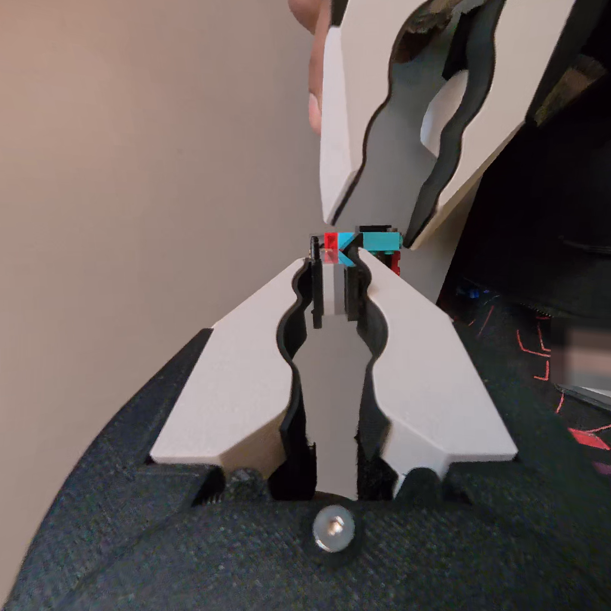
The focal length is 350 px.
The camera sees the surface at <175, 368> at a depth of 0.086 m.
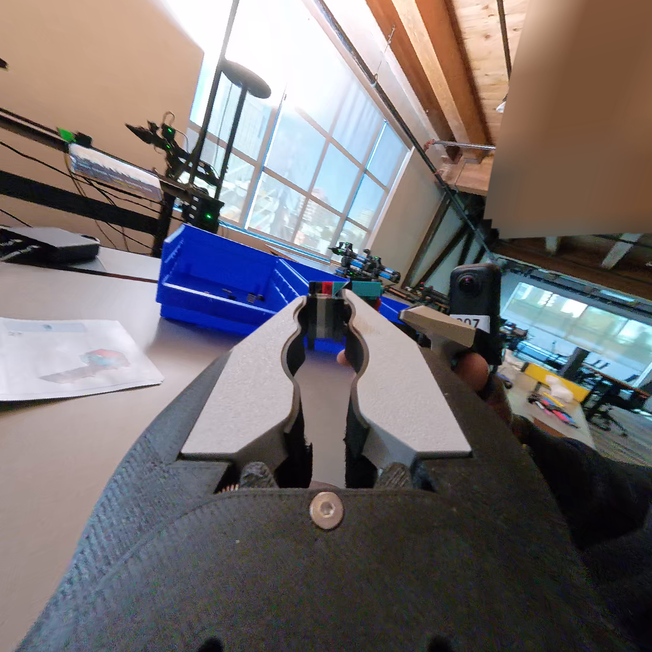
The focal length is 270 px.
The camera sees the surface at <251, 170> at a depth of 2.838 m.
